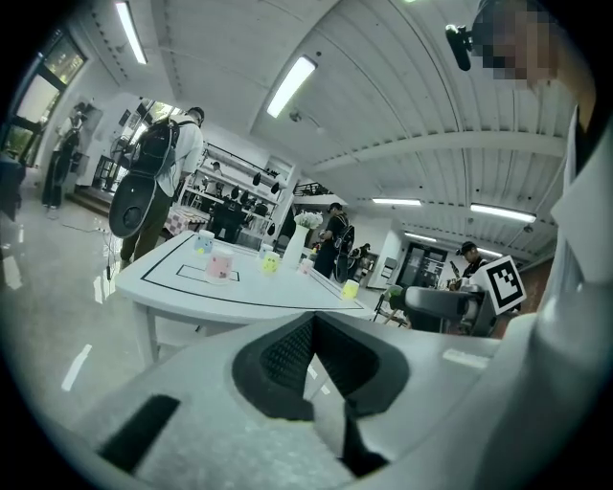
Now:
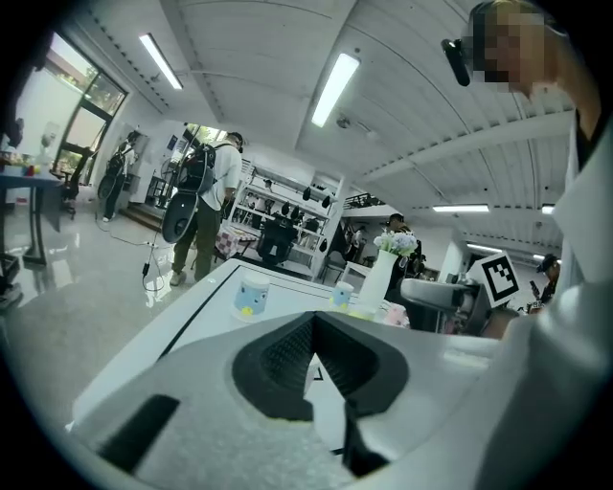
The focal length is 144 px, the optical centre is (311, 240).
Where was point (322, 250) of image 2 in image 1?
[270, 234]
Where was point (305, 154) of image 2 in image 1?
[259, 139]
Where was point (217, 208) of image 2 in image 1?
[171, 193]
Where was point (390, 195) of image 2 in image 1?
[337, 186]
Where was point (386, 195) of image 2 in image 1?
[333, 185]
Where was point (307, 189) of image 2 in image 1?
[258, 174]
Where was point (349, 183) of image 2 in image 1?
[298, 171]
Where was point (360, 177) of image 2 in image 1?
[310, 167]
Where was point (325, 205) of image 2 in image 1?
[274, 191]
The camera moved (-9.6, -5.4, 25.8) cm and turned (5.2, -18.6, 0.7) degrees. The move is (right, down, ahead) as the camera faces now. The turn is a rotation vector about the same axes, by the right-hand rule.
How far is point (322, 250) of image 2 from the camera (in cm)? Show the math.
In image 1: (270, 234)
Lens distortion: small
Corrected for the turn = (270, 234) rotated by (-5.2, 18.6, -0.7) degrees = (318, 247)
Disparity in x = 318 − 322 = -4 px, too small to triangulate
Depth by eye ≈ 294.6 cm
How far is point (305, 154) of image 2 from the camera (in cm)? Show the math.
In image 1: (259, 139)
Lens distortion: too large to triangulate
Depth by eye ≈ 318.6 cm
